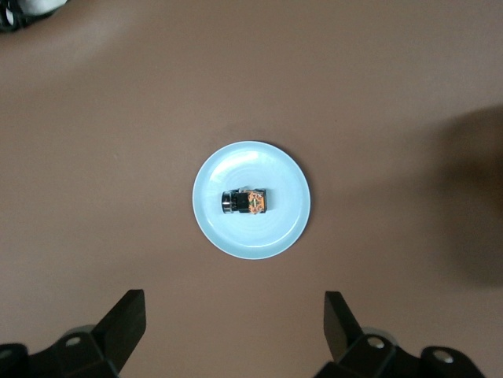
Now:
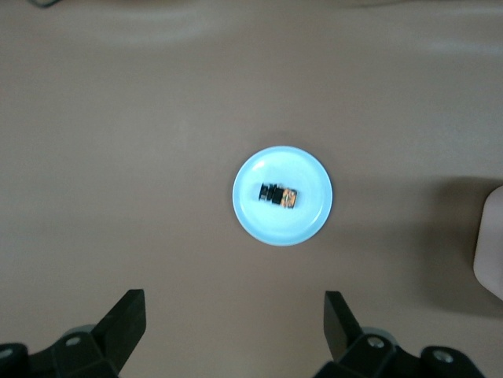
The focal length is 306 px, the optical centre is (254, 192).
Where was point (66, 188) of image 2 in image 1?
[31, 253]
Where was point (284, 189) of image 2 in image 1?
[248, 193]
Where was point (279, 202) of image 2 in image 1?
[247, 209]
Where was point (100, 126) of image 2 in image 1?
[42, 179]
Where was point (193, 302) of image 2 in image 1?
[194, 342]
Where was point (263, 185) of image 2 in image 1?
[224, 194]
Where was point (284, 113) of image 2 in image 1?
[226, 104]
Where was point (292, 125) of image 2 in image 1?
[240, 114]
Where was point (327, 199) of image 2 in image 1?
[304, 190]
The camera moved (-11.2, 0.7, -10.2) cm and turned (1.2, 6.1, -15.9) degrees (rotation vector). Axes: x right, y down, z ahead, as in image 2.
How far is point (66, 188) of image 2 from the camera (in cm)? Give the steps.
Match in image 1: (31, 253)
Lens distortion: small
With the camera's turn undone = (31, 253) rotated by (-1.2, -6.1, 15.9) degrees = (-34, 191)
Shift in x = -34 - 66 = -100 px
Pixels from centre = -34 - 254 = -288 px
Depth = (focal length * move right - pixels from centre * move ahead) / shift = (306 * (-11.2) - (-288) * (-10.2)) / (-100) = (-3427.2 - 2937.6) / (-100) = -6364.8 / (-100) = 63.6 cm
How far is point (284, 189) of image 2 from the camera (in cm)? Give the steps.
Match in image 1: (248, 193)
Lens distortion: small
With the camera's turn undone = (248, 193) rotated by (-1.2, -6.1, 15.9) degrees = (215, 193)
Shift in x = 215 - 284 = -69 px
Pixels from centre = 215 - 254 = -39 px
Depth = (focal length * move right - pixels from centre * move ahead) / shift = (306 * (-11.2) - (-39) * (-10.2)) / (-69) = (-3427.2 - 397.8) / (-69) = -3825 / (-69) = 55.4 cm
